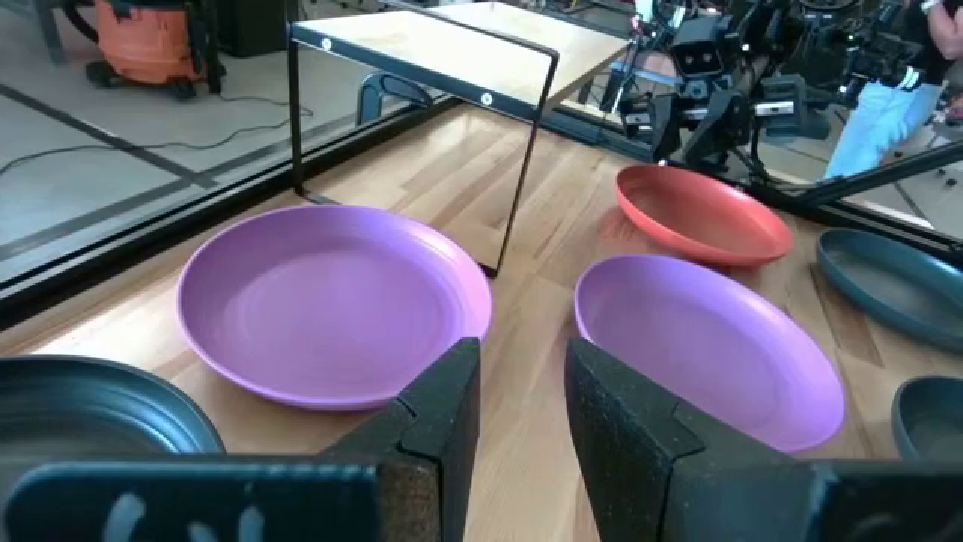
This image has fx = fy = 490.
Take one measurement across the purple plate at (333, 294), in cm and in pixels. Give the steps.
True span: about 18.9 cm
Opposite edges: (178, 307), (491, 307)
Span in pixels = 491 - 178 = 313 px
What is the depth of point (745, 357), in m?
0.386
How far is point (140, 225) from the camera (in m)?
0.340
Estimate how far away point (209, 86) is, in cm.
280.5
